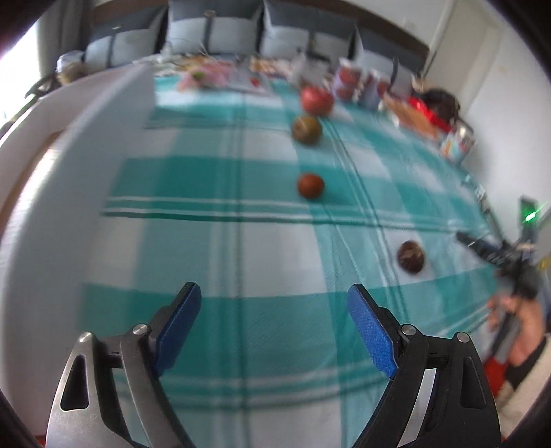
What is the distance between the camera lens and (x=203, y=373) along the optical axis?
126 mm

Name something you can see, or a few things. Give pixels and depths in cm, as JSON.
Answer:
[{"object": "red fruit", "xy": [316, 100], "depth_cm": 33.8}, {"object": "dark fruit", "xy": [409, 256], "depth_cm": 20.1}]

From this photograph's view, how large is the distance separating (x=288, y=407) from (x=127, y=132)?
34.8 cm

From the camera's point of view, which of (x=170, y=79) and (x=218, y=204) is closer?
(x=218, y=204)

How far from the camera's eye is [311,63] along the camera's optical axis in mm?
369

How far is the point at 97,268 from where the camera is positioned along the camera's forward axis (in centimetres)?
14.8

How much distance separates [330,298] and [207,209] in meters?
0.146

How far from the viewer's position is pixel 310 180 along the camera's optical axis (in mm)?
224

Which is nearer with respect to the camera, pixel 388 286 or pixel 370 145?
pixel 388 286

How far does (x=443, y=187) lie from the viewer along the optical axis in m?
0.347

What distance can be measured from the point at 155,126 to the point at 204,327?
30.0 cm

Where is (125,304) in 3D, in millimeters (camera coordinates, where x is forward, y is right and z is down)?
(139, -124, 64)

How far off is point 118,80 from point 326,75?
0.439 metres

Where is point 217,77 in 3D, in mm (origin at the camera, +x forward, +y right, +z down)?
(349, -114, -311)

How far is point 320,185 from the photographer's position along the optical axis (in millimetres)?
227

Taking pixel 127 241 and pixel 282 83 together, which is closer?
pixel 127 241

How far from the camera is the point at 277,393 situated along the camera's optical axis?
12.6 cm

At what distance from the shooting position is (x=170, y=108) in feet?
1.016
